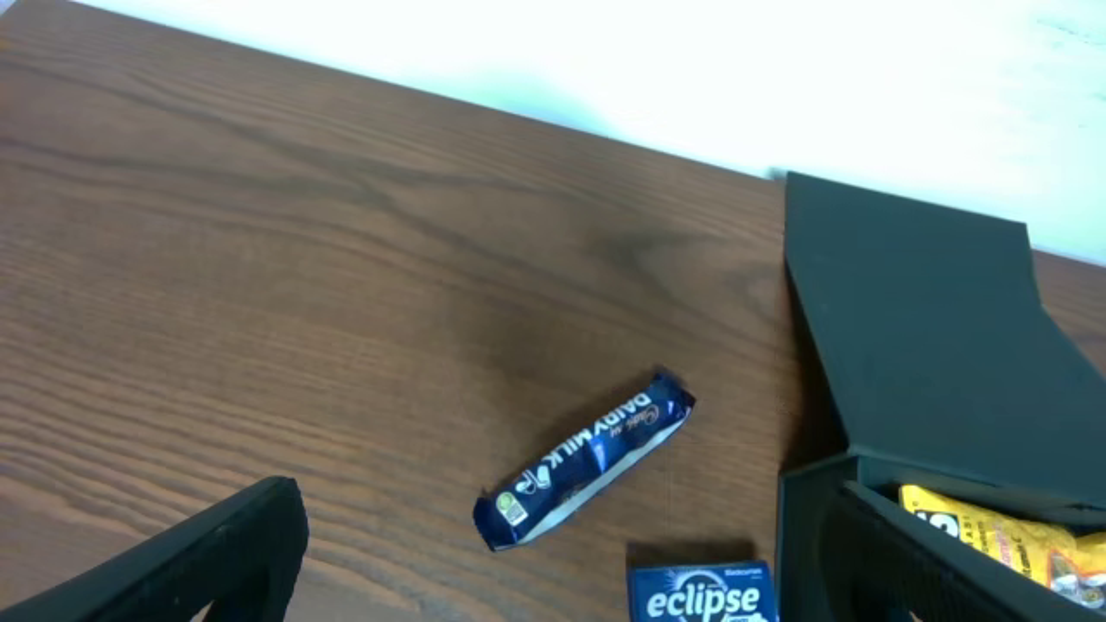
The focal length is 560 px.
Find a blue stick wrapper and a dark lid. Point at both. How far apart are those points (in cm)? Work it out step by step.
Blue stick wrapper: pixel (562, 481), depth ≈ 31.4 cm
Dark lid: pixel (970, 391), depth ≈ 33.1 cm
Offset across the image ≈ 24.8 cm
Depth offset = 33.1 - 31.4 = 1.7 cm
Straight-line distance = √(offset across the image² + depth offset²) = √(24.8² + 1.7²) = 24.9 cm
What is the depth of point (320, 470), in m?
0.33
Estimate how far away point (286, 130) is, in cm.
42.3
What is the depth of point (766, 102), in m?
0.42
